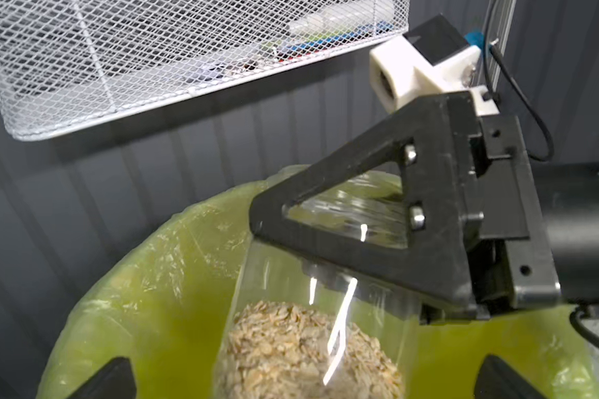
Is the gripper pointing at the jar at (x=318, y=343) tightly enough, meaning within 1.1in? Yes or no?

yes

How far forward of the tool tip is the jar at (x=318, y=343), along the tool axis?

0.9in

